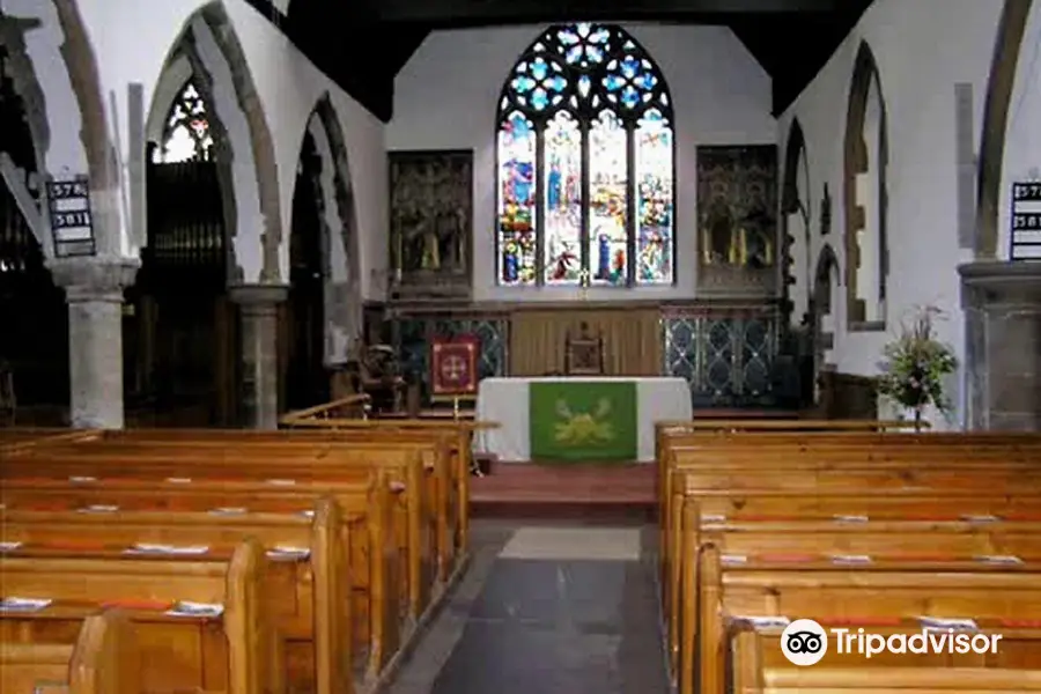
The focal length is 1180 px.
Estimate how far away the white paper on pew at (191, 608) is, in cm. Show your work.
Endpoints: (168, 609), (223, 613)
Actual span ≈ 13.4 cm
Apparent span = √((223 - 168)² + (613 - 609)²) = 55 px
Distance from the camera = focal length · actual span / apparent span = 1180 · 13.4 / 55 = 287.5 cm
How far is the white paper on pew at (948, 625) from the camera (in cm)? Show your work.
Endpoints: (919, 623), (978, 626)
Actual span ≈ 13.4 cm
Apparent span = √((978 - 919)² + (626 - 623)²) = 59 px
Distance from the camera = focal length · actual span / apparent span = 1180 · 13.4 / 59 = 268.0 cm
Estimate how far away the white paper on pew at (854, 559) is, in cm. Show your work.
Endpoints: (830, 559), (872, 560)
Actual span ≈ 11.7 cm
Apparent span = √((872 - 830)² + (560 - 559)²) = 42 px
Distance from the camera = focal length · actual span / apparent span = 1180 · 11.7 / 42 = 328.7 cm
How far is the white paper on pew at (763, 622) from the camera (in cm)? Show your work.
Endpoints: (728, 622), (789, 623)
Actual span ≈ 14.2 cm
Apparent span = √((789 - 728)² + (623 - 622)²) = 61 px
Distance from the camera = focal length · actual span / apparent span = 1180 · 14.2 / 61 = 274.7 cm
